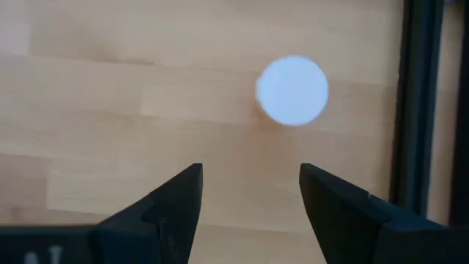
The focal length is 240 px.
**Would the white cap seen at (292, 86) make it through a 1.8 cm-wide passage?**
Nope.

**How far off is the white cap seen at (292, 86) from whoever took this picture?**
The depth of the white cap seen at (292, 86) is 15.0 cm.

